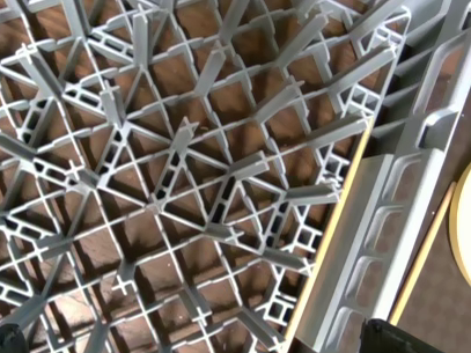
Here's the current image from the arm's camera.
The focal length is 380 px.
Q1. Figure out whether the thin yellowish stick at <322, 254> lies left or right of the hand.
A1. Right.

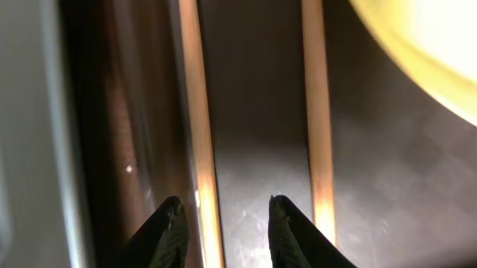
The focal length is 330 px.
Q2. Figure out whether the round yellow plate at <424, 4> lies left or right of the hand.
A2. Right.

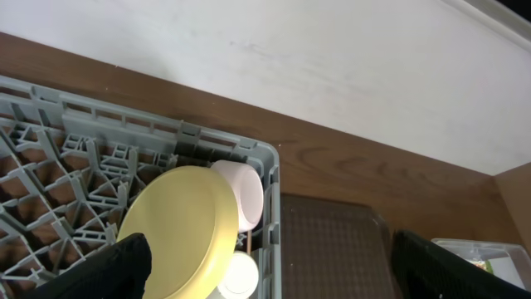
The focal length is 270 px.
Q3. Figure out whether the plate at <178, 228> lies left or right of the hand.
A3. Left.

